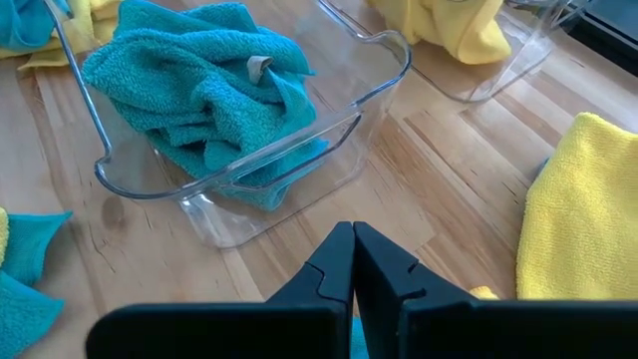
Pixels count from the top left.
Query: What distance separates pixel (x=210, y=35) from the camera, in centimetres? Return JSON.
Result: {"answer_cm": 22.7}
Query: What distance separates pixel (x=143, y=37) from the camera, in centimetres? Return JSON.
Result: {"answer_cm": 21.3}
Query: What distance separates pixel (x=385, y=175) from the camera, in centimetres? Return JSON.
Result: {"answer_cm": 26.4}
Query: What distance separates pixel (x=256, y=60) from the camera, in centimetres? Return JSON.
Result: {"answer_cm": 22.8}
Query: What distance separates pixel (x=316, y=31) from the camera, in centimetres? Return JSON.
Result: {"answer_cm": 35.3}
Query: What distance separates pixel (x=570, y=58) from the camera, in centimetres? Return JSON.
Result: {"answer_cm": 33.5}
